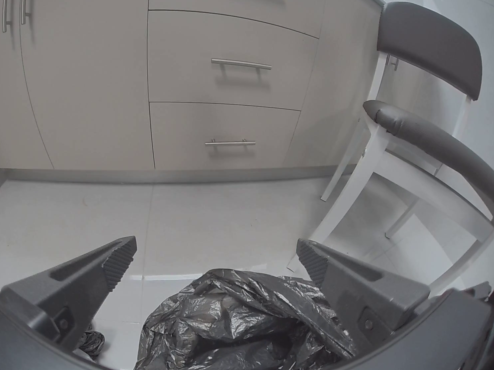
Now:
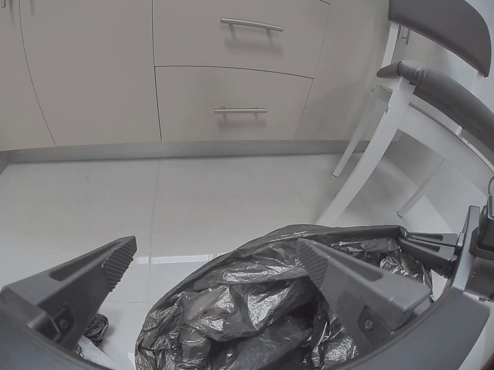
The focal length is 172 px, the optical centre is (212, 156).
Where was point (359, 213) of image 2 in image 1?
[345, 236]
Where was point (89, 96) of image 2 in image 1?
[87, 125]
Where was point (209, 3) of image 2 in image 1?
[201, 42]
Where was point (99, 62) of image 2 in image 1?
[97, 95]
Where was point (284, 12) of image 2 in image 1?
[273, 50]
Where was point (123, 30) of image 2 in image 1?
[120, 67]
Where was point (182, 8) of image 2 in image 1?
[176, 47]
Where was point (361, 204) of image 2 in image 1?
[347, 227]
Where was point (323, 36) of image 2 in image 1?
[311, 71]
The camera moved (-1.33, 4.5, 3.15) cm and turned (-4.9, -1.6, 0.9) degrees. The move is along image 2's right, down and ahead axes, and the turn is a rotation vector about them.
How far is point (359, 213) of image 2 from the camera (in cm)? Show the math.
Same point in image 1: (345, 236)
Lens distortion: too large to triangulate
Estimated depth ≈ 46.2 cm
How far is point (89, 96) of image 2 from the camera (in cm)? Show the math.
Same point in image 1: (87, 125)
Lens distortion: too large to triangulate
Estimated depth ≈ 38.8 cm
